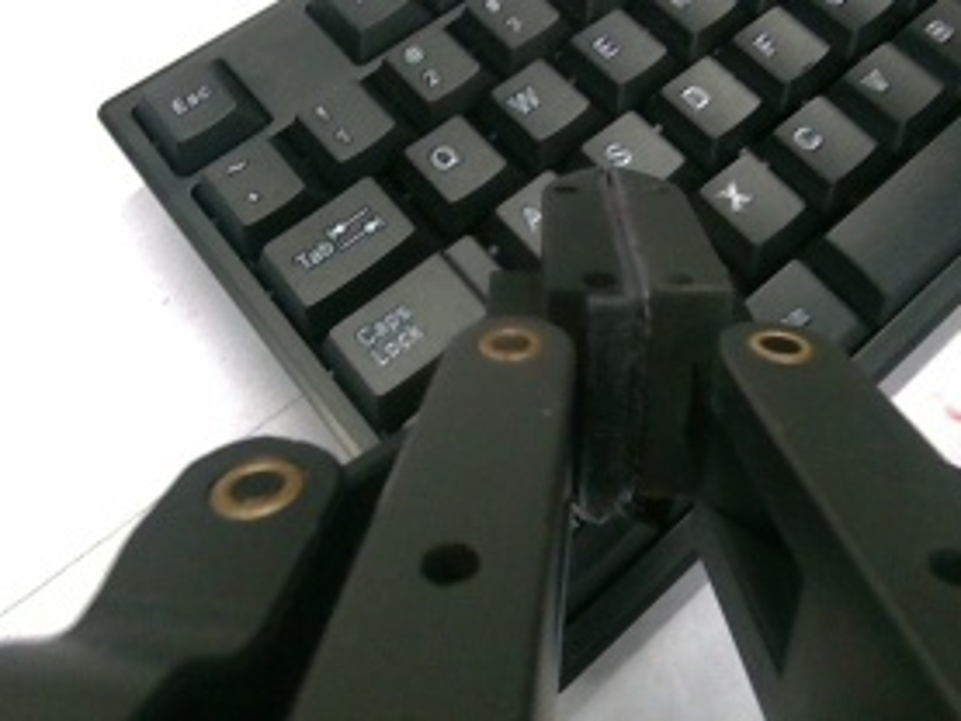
Which side of the image would the key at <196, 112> move toward on its way to the black keyboard at <876, 60>, the left or the right? -> Right
Is the key more than 0.7 cm wide? Write 1 for yes and 0 for no. -> 1
